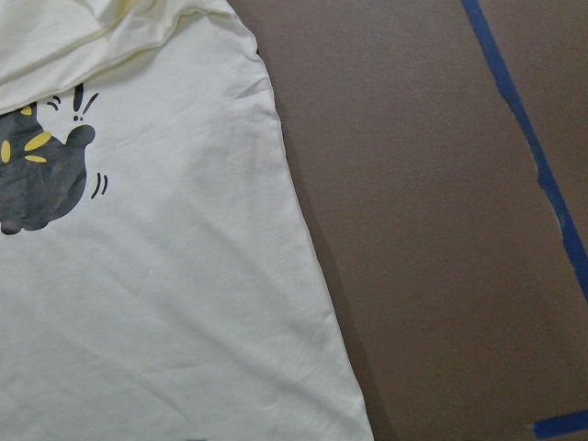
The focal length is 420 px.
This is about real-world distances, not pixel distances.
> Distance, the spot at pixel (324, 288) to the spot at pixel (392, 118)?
12.7 cm
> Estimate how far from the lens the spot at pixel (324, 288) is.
28.7 cm
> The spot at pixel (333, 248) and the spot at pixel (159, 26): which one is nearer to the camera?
the spot at pixel (333, 248)
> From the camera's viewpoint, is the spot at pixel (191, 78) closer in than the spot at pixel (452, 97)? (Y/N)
N
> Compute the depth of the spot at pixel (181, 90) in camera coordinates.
33.6 cm
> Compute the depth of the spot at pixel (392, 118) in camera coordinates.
29.5 cm
